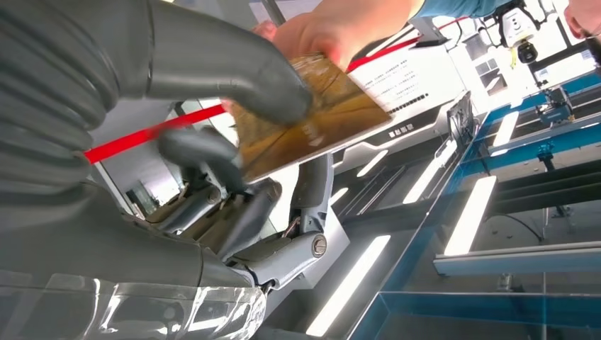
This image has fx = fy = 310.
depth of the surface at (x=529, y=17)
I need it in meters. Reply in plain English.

The surface at (x=529, y=17) lies at roughly 2.92 metres from the camera.

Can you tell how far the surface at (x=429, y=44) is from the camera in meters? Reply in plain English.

Along the camera's viewing axis, the surface at (x=429, y=44) is 2.74 metres out.

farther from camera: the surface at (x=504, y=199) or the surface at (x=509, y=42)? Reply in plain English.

Measured from the camera, the farther of the surface at (x=504, y=199) and the surface at (x=509, y=42) is the surface at (x=509, y=42).

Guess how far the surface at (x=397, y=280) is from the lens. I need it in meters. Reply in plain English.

The camera sees the surface at (x=397, y=280) at a depth of 2.31 metres.

